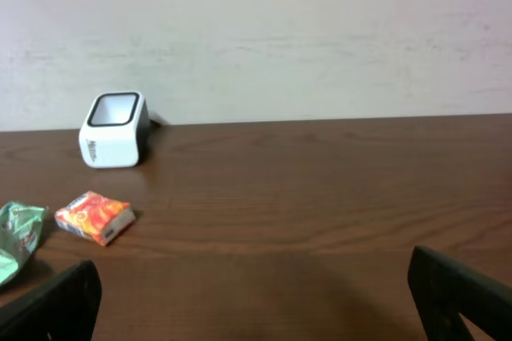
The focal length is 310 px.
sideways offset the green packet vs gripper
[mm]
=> 233 mm to the left
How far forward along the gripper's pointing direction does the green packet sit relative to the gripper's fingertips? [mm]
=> 164 mm
